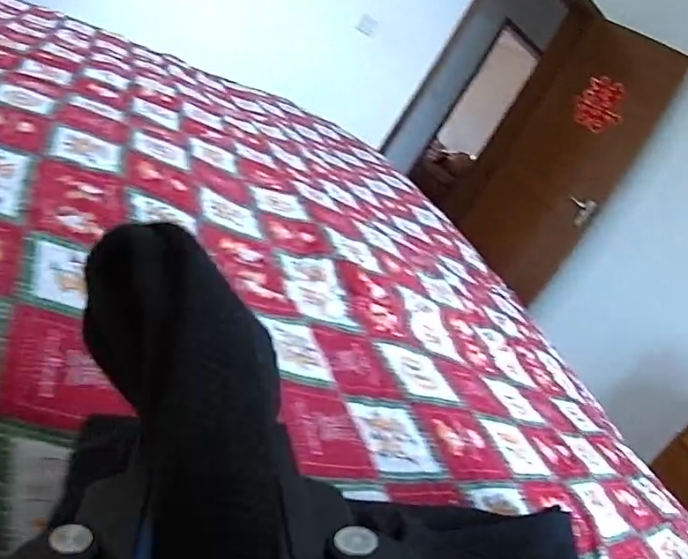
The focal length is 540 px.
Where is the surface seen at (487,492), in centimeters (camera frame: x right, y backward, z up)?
(13.8, -45.4, -18.8)

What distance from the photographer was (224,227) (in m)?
0.618

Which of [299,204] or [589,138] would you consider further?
[589,138]

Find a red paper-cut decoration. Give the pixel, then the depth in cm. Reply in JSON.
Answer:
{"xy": [596, 101], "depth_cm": 276.2}

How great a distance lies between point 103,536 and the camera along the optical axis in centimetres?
7.3

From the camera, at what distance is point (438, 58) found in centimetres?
272.6

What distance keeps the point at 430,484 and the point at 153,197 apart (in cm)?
40.0

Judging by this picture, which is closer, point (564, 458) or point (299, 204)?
point (564, 458)

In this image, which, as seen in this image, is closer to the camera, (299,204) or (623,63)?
(299,204)

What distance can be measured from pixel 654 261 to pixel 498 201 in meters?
1.057

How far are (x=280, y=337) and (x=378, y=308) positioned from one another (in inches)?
8.32

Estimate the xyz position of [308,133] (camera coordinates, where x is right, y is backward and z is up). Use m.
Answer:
(-0.088, -1.448, 0.400)

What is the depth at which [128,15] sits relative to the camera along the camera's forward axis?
6.569 feet

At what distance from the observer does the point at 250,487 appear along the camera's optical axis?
0.095 meters

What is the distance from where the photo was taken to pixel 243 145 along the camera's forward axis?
0.946m

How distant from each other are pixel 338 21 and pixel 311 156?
1.548 metres

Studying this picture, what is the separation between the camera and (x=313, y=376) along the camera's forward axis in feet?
1.512

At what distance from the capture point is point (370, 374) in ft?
1.731
